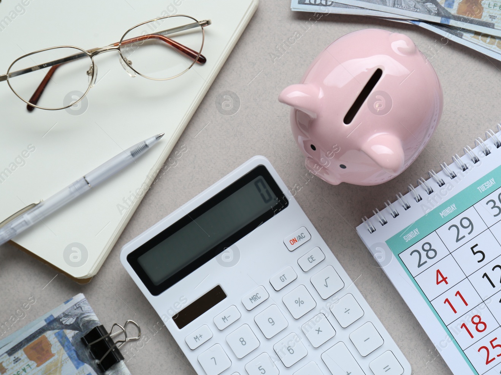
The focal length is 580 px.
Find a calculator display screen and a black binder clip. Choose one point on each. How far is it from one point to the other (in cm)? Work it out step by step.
Calculator display screen: at (208, 230), depth: about 37.5 cm
Black binder clip: at (108, 344), depth: about 38.1 cm
Difference in the image plane: about 10.2 cm
Depth difference = 38.1 - 37.5 = 0.6 cm
Total distance = sqrt(difference in the image plane^2 + depth difference^2) = sqrt(10.2^2 + 0.6^2) = 10.2 cm
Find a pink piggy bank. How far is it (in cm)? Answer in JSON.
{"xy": [365, 108], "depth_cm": 31.3}
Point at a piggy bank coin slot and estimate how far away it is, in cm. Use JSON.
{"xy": [362, 96], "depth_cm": 32.0}
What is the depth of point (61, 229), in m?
0.385
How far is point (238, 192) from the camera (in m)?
0.376
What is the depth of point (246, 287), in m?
0.377
